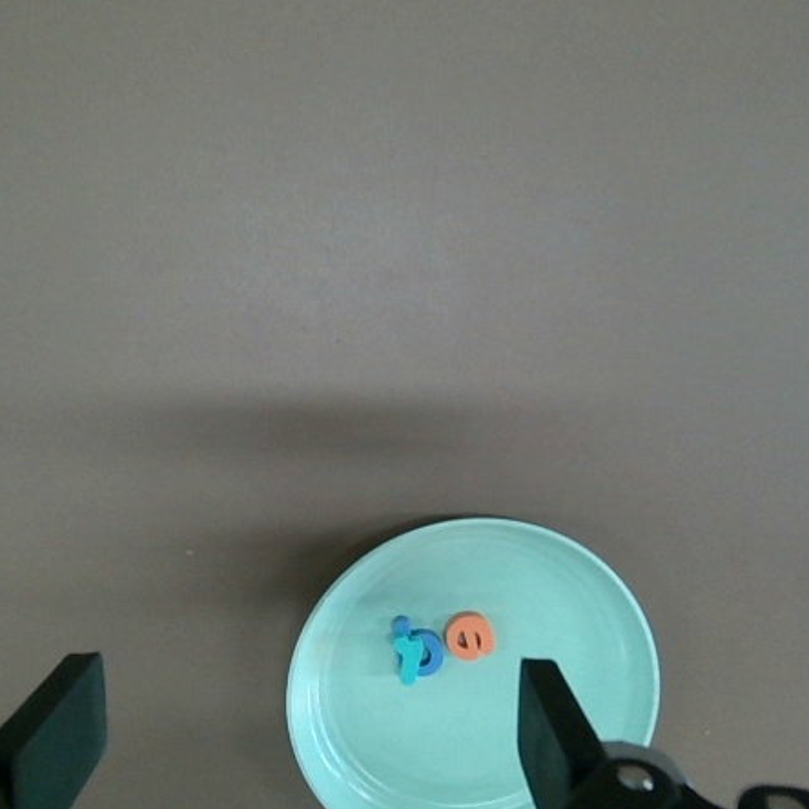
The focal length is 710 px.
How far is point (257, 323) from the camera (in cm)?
36.9
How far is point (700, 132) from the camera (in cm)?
36.2
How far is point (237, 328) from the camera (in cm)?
36.9
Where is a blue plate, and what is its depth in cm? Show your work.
Pixel: (410, 764)
Opposite edges: (311, 789), (613, 572)
Size in pixels = sqrt((613 - 311)^2 + (789 - 572)^2) = 372 px
Real size: about 19.7 cm
Distance = focal length * real size / size in pixels = 710 * 19.7 / 372 = 37.6 cm
